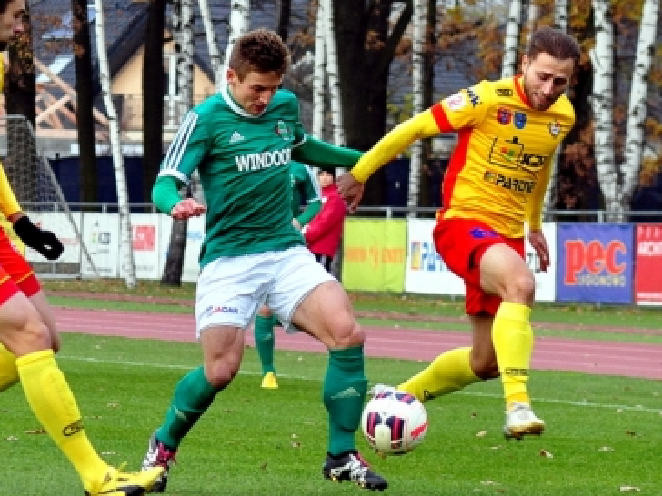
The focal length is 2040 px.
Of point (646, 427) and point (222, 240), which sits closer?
point (222, 240)

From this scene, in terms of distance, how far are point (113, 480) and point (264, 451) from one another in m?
2.78

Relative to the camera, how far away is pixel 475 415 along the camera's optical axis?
13.8 m

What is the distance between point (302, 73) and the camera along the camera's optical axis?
213ft

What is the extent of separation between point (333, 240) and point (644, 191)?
2828cm

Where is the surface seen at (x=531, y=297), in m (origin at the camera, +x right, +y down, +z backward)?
(1.02, 0.25, -10.39)

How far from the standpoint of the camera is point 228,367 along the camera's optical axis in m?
9.16

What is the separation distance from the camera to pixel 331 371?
30.4ft

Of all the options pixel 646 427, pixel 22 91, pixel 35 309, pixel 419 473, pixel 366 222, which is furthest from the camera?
pixel 22 91

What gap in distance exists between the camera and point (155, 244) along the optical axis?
123 ft

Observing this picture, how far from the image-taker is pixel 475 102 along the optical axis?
10.7 meters

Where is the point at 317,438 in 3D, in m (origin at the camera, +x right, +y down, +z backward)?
(-0.08, 1.09, -11.66)

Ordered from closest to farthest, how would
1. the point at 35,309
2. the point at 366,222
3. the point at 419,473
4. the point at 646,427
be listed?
the point at 35,309
the point at 419,473
the point at 646,427
the point at 366,222

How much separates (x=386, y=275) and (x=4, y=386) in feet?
81.0

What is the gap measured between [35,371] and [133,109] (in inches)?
2728

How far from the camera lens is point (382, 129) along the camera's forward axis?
45.4 meters

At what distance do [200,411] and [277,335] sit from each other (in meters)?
14.1

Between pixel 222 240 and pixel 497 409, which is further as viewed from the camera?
pixel 497 409

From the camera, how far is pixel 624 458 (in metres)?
11.2

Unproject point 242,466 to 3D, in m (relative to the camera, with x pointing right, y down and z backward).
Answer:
(-0.44, 1.08, -10.08)

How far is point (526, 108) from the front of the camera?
10.7m

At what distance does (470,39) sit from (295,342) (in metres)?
25.5
